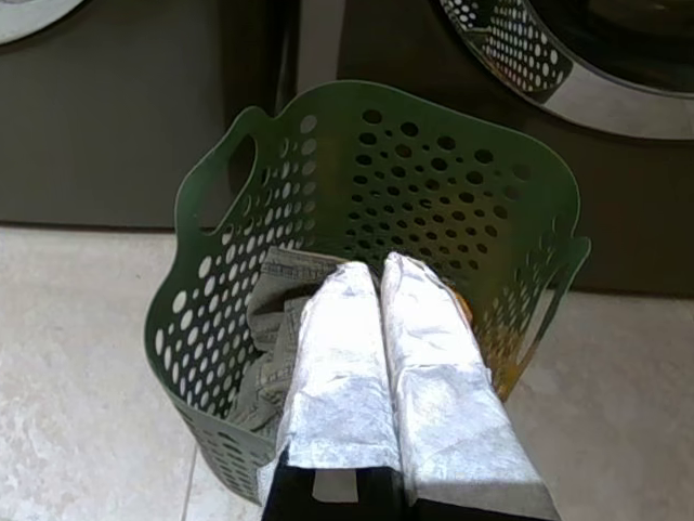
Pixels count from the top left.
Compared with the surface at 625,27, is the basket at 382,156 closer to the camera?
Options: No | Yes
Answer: No
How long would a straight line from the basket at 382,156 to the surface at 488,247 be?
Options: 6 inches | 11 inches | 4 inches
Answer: 6 inches
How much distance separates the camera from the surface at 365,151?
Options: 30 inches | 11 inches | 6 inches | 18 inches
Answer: 30 inches
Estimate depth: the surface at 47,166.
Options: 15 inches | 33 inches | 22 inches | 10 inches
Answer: 33 inches
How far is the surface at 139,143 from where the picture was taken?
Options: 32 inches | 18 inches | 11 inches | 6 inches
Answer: 32 inches
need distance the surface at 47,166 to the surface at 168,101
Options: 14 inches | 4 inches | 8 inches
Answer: 8 inches
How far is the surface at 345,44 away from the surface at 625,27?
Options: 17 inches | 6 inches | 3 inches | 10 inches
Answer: 10 inches
